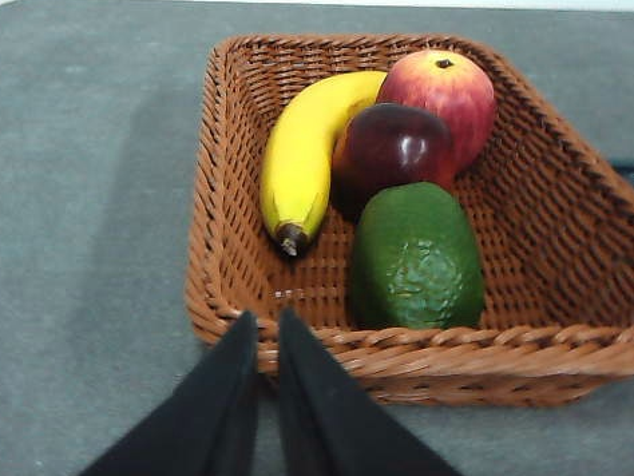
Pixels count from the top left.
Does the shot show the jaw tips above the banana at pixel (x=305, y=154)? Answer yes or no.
No.
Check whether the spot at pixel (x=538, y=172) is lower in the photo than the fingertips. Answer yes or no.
No.
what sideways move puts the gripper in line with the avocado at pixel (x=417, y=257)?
2 inches to the right.
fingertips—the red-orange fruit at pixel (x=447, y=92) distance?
About 10 inches.
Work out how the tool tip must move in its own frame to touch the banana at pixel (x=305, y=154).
1 inch to the right, 1 inch down, 8 inches forward.
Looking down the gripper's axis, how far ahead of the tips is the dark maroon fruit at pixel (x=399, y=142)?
About 7 inches.
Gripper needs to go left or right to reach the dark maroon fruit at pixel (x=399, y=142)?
Right.
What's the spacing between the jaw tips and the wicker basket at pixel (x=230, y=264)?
About 5 inches.
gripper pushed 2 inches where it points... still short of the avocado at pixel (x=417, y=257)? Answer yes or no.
Yes.
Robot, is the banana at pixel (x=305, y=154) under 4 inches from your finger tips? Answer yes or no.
No.
